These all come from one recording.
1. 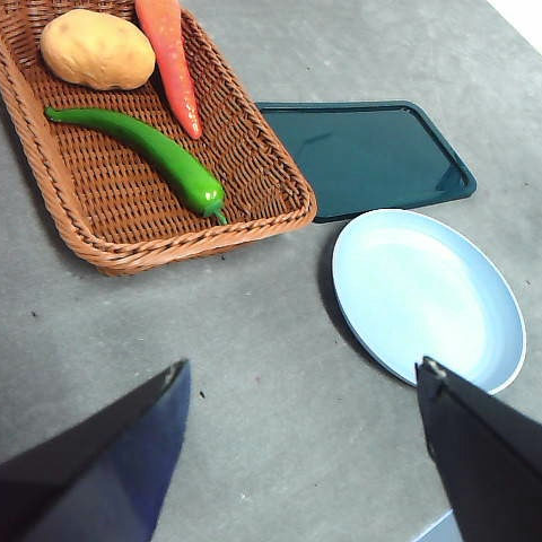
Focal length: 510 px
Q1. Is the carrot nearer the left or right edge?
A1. Left.

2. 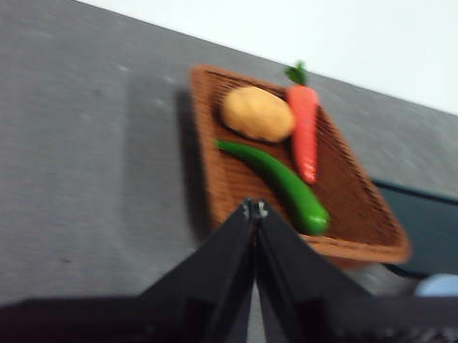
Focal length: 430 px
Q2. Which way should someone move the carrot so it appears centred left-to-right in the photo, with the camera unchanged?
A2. Left.

